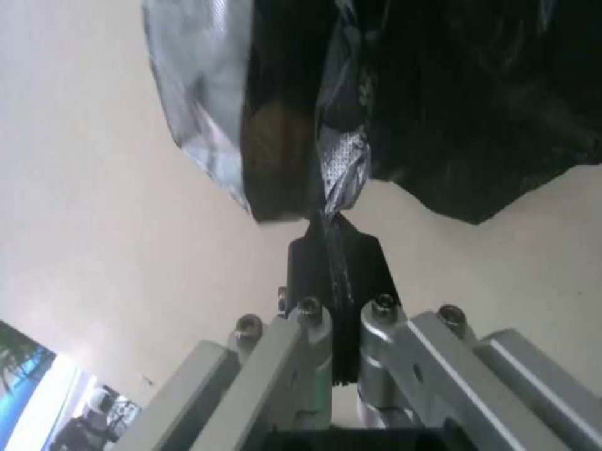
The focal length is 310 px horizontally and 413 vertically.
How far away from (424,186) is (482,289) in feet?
0.659

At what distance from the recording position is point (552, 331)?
420 mm

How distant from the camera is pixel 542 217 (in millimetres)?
337

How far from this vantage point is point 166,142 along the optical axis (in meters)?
0.423

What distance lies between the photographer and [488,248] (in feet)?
1.245

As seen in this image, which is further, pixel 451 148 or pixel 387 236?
pixel 387 236

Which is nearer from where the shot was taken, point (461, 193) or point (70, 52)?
point (461, 193)

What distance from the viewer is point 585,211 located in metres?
0.320

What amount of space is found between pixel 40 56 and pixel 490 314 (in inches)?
28.88

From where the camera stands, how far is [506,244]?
36.9 cm

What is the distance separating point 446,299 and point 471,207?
17.6 cm

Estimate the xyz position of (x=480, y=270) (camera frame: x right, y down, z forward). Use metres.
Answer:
(0.238, 0.045, 0.401)

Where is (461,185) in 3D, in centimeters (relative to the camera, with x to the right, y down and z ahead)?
(15.5, -2.9, 29.2)

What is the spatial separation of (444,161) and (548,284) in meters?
0.227

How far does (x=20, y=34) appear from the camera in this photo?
0.453m

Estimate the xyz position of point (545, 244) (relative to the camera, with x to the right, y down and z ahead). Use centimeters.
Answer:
(28.8, 1.7, 35.4)

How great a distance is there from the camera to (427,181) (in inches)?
11.54

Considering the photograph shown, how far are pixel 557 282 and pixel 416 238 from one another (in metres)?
0.176

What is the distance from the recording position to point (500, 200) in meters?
0.295

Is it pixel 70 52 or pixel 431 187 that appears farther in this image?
pixel 70 52

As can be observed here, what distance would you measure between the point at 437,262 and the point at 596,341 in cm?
22.9
